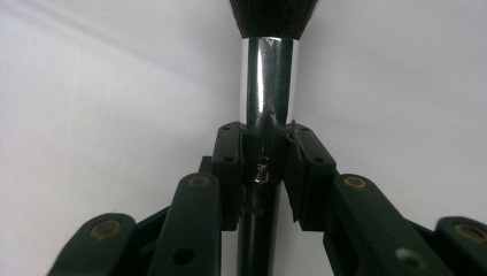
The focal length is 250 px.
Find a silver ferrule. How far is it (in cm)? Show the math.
Position in the image: (269, 53)
Endpoints: (266, 128), (270, 37)
Apparent size = √((270 − 266)² + (128 − 37)²) = 91 px
Real size ≈ 2.8 cm
Depth = focal length × real size / apparent size = 250 × 2.8 / 91 = 7.7 cm
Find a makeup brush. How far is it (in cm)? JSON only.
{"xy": [272, 20], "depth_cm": 7.9}
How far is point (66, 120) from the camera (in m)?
0.12
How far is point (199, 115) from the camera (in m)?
0.12
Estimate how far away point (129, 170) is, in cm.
12.7
